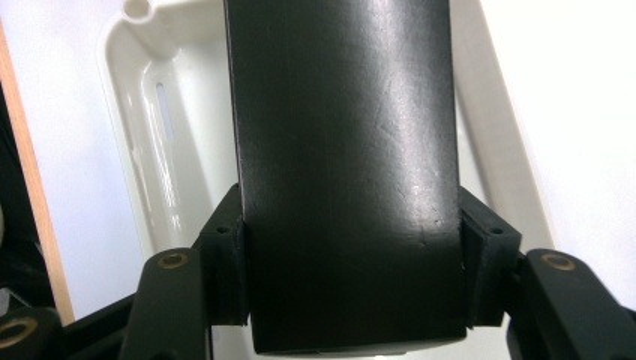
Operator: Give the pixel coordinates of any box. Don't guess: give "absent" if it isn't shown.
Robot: <345, 164>
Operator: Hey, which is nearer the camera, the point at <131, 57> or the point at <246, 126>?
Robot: point at <246, 126>
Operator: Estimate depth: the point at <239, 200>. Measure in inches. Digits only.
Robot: 3.5
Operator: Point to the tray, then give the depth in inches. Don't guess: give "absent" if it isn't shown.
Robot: <149, 128>, 7.2 inches
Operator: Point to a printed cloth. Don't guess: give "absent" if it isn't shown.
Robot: absent
